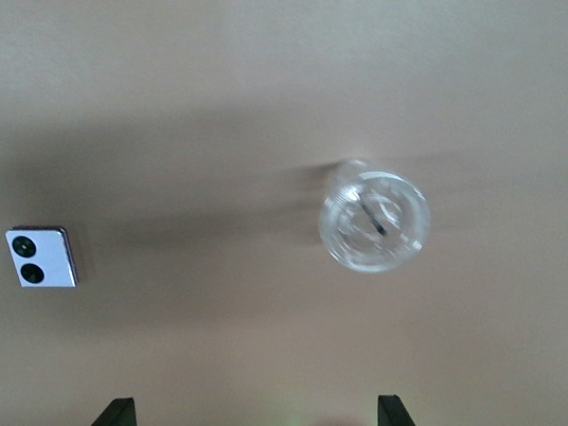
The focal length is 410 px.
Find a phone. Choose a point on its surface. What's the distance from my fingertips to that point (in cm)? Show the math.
Where the fingertips would meet: pixel (257, 403), depth ≈ 16.4 cm
Phone: pixel (41, 258), depth ≈ 53.6 cm
Ahead = object depth - fingertip depth = 53.6 - 16.4 = 37.2 cm
Right of the fingertips ≈ -30.8 cm
Down from the fingertips ≈ -5.4 cm
Total distance = sqrt(ahead^2 + right^2 + down^2) = sqrt(37.2^2 + (-30.8)^2 + (-5.4)^2) = 48.6 cm
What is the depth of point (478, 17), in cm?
42.4
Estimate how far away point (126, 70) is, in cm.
45.3
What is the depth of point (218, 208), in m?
0.519
